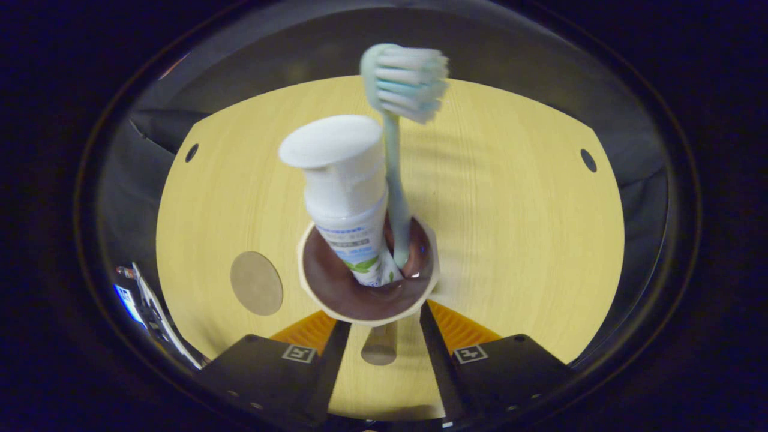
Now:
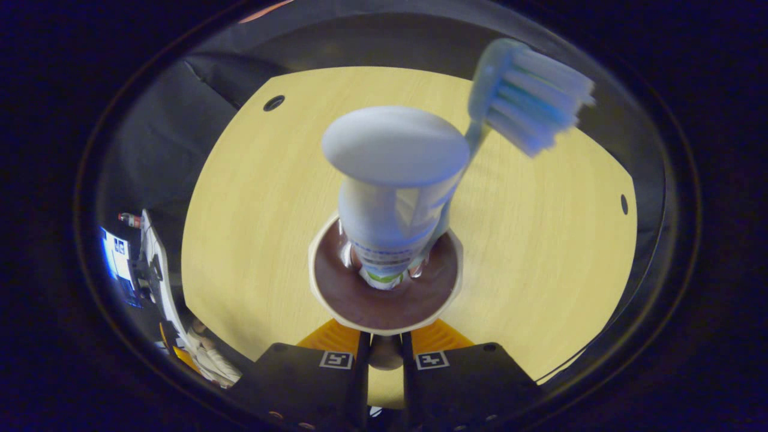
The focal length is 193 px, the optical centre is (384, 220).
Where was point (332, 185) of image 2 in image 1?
[221, 224]
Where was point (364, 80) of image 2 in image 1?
[248, 113]
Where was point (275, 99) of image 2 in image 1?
[194, 150]
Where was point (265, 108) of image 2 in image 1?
[188, 160]
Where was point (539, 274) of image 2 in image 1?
[447, 283]
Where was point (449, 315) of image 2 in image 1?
hidden
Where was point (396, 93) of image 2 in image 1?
[267, 119]
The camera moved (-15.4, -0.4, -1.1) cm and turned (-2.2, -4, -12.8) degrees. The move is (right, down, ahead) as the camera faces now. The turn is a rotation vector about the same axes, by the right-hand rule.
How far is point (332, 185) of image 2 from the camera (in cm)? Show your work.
Match in image 1: (221, 224)
Lens distortion: too large to triangulate
Depth ≈ 23.7 cm
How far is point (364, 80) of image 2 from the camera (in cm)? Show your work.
Match in image 1: (248, 113)
Lens distortion: too large to triangulate
Depth ≈ 27.1 cm
